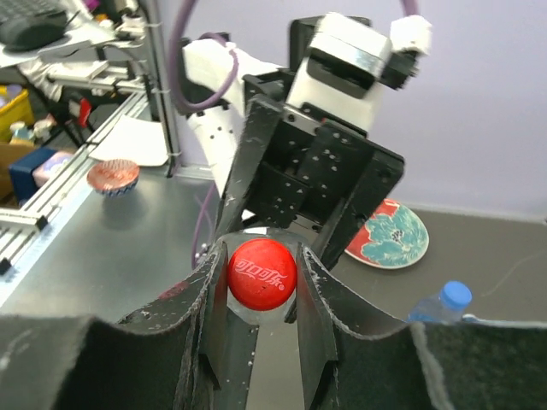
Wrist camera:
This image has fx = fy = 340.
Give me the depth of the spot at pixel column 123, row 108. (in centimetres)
Approximately 112.3 centimetres.

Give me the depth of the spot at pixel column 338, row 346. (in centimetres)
Approximately 3.3 centimetres.

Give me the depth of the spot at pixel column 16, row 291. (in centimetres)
Approximately 62.1 centimetres.

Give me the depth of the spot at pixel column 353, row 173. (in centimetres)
Approximately 22.8 centimetres.

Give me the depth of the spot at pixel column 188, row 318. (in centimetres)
Approximately 7.5 centimetres.

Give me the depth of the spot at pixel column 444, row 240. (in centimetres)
Approximately 76.4 centimetres.

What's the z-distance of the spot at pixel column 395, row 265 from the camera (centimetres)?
Somewhere near 68.5 centimetres.

